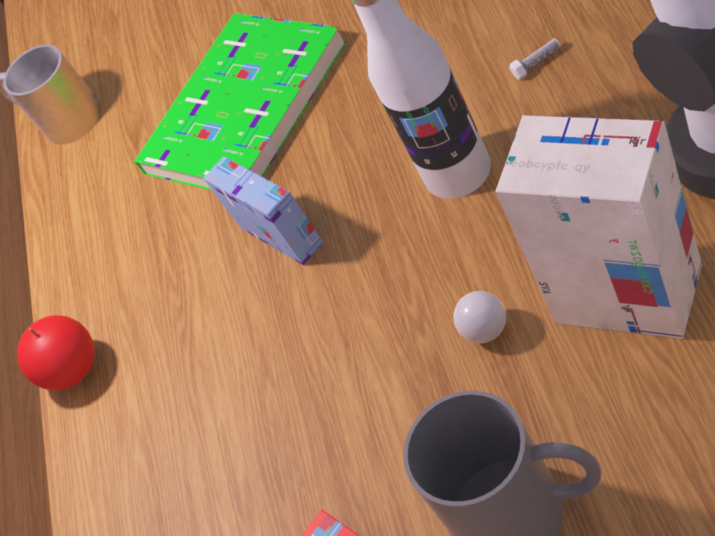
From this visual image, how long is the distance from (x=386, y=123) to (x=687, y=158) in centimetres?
29.5

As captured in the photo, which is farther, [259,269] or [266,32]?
[266,32]

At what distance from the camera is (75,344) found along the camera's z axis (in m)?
1.037

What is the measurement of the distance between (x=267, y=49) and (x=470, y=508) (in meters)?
0.594

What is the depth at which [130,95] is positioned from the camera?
4.166 ft

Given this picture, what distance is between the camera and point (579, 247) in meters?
0.822

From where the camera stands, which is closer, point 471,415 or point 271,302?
point 471,415

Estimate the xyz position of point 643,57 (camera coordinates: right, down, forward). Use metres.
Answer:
(0.202, -0.148, 0.861)

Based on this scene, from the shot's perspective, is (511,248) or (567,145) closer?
(567,145)

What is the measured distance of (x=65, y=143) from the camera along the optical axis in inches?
49.73

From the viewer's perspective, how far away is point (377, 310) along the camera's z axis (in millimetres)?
996

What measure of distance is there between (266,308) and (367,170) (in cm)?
15.7

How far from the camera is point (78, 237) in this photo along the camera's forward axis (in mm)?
1177

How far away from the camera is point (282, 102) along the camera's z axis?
45.13 inches

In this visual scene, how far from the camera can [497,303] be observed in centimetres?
91.9

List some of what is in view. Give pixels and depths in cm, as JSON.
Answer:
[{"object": "book", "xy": [241, 98], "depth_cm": 117.1}, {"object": "bolt", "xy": [532, 59], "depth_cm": 107.4}]

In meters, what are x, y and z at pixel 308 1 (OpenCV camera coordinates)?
(-0.050, -0.273, 1.250)

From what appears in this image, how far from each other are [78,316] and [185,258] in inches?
4.44
